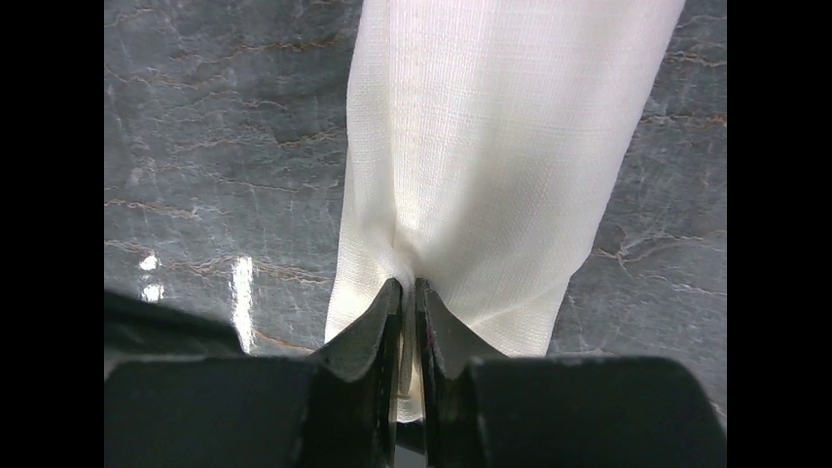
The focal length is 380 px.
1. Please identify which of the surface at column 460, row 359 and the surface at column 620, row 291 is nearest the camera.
the surface at column 460, row 359
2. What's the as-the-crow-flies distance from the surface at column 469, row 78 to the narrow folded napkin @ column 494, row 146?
around 2.3 cm
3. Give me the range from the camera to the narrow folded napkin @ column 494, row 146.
around 12.7 cm
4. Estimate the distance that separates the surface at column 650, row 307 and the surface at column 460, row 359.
around 10.1 cm
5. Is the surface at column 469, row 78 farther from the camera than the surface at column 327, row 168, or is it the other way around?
the surface at column 327, row 168
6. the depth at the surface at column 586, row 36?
around 11.1 cm
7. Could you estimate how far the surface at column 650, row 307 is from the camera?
around 14.0 cm
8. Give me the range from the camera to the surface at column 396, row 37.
around 12.2 cm
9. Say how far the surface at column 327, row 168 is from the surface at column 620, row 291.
around 12.0 cm
